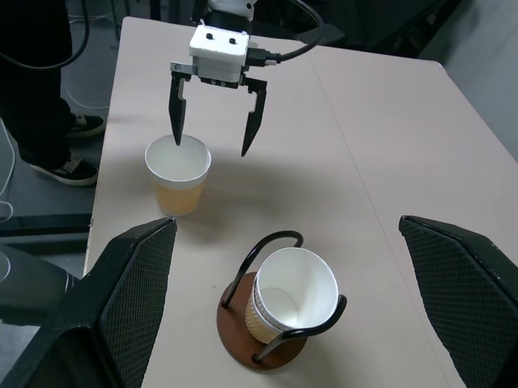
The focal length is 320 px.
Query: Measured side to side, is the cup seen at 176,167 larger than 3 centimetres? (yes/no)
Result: Yes.
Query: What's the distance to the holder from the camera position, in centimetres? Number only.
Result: 31.2
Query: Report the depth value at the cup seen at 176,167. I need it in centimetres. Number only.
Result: 38.7
